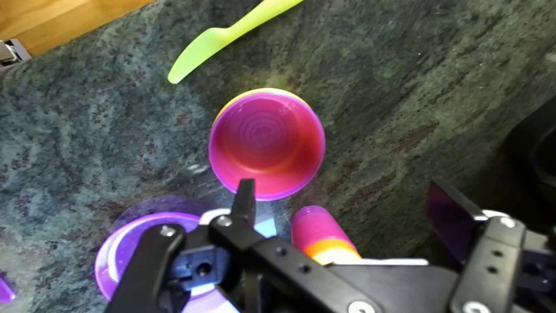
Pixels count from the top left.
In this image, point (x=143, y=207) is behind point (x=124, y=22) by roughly 0.086 metres.
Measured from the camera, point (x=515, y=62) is 0.393 metres away.
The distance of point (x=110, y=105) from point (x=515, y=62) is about 0.478 metres.
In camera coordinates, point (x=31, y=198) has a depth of 0.374 metres.
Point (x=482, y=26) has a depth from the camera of 0.367 metres.
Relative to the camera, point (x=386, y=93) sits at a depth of 0.384 metres.
